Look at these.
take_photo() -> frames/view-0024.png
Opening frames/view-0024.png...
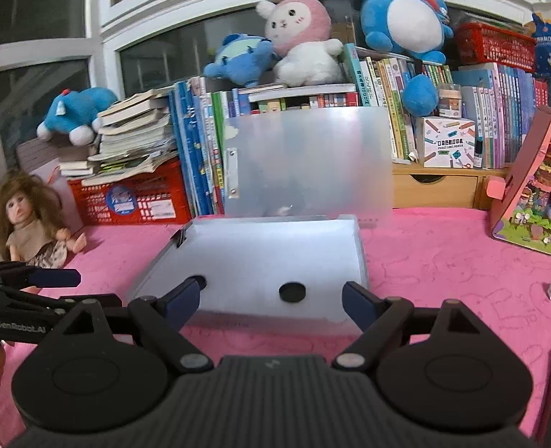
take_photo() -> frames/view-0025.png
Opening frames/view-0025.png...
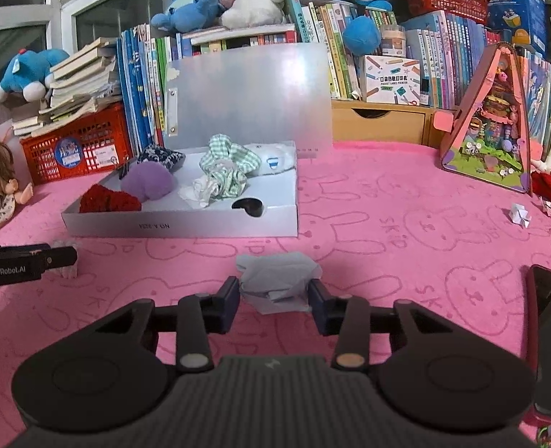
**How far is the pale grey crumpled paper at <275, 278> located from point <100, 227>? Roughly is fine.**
24 cm.

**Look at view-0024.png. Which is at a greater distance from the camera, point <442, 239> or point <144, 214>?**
Point <144, 214>.

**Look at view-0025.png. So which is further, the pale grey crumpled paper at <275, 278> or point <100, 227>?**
Point <100, 227>.

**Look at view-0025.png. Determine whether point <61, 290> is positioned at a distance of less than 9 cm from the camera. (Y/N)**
N.

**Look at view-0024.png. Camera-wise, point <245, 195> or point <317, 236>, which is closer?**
Point <317, 236>.

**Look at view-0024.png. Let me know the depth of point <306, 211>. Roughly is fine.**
49 cm.

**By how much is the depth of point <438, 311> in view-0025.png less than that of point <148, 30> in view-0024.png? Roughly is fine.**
41 cm.

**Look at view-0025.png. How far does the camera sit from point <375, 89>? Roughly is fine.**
44 cm.

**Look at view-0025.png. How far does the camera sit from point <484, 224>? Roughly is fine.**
25 cm.

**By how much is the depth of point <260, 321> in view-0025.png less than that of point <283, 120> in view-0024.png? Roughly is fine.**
29 cm.

